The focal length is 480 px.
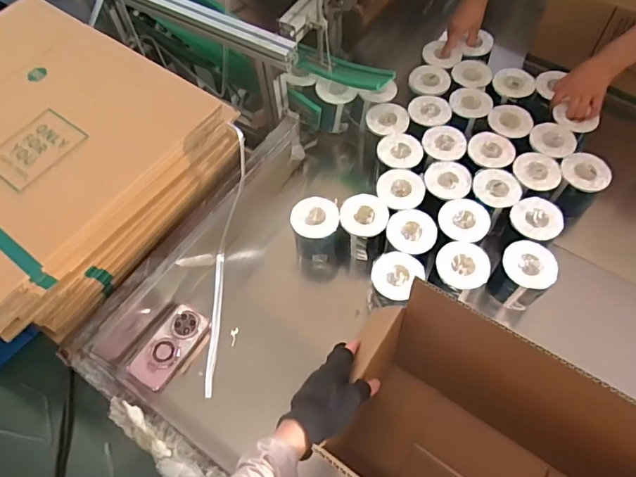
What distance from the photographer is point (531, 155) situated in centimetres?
102.2

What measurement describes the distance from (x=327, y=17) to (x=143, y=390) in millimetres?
879

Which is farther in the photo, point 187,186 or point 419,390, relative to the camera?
point 187,186

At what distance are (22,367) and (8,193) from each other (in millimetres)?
1302

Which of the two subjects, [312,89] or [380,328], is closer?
[380,328]

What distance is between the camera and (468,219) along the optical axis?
3.067ft

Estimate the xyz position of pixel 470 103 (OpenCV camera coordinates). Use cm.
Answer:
(35.2, -31.3, 110.0)

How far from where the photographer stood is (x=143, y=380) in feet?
2.993

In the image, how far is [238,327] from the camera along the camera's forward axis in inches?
38.43

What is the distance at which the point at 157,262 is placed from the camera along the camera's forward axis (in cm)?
88.6

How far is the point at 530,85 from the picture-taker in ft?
3.673

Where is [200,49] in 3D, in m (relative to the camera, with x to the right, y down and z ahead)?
(-0.294, -0.475, 1.197)

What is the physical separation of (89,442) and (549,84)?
1796mm

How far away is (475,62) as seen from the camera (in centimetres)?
116.2

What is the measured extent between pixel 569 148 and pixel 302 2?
64.5 centimetres

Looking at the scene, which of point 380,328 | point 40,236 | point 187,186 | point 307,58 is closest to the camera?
point 380,328

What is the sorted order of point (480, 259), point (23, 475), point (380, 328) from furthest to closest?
point (23, 475) → point (480, 259) → point (380, 328)

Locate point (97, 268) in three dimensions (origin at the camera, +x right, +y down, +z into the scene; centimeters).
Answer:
(-41.0, 5.6, 88.5)

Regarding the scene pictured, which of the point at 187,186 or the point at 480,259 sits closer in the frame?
the point at 480,259

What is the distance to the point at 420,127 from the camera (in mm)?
1075

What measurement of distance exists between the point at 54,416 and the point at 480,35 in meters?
1.828

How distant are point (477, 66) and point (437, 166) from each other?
12.40 inches

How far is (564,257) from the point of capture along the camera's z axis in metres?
1.187
